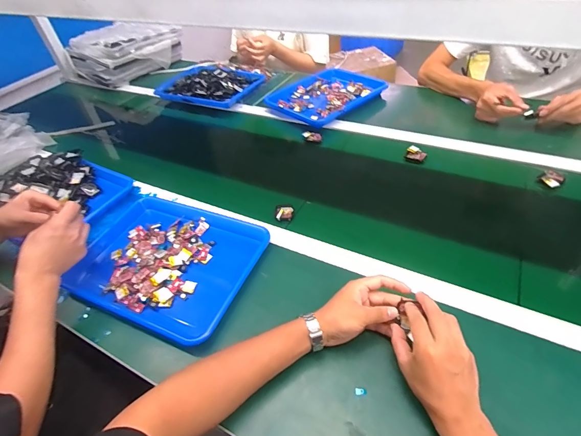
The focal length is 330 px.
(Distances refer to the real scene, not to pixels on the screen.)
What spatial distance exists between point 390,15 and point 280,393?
46.0 cm

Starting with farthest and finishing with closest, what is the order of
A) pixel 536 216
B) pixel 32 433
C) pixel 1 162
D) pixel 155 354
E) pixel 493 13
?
1. pixel 536 216
2. pixel 1 162
3. pixel 155 354
4. pixel 32 433
5. pixel 493 13

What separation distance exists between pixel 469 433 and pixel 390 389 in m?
0.106

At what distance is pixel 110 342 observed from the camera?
545 mm

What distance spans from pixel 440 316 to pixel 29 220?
698 millimetres

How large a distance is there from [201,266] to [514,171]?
26.42 inches

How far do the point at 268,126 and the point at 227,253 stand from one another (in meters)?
0.737

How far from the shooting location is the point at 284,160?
1.886 m

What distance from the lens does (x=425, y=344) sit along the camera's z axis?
38.1 cm

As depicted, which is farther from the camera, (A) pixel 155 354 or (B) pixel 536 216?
(B) pixel 536 216

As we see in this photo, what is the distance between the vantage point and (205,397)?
39.3 centimetres

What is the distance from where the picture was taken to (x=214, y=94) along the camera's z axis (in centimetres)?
104.7

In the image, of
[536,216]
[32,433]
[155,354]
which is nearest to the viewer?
[32,433]

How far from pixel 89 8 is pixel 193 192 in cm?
66.7

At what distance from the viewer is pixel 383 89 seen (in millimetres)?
998

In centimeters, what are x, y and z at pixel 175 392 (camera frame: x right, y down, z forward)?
(-13.4, 20.4, 38.8)

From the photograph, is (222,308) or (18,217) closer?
(222,308)

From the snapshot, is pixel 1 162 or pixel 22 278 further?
pixel 1 162

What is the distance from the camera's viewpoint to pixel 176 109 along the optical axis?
3.685 ft

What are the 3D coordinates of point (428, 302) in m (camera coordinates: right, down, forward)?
(0.179, 0.109, 0.430)

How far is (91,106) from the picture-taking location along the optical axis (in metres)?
1.293

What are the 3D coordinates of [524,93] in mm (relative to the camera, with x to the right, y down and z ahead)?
(688, -365, 976)

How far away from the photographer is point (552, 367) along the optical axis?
435mm
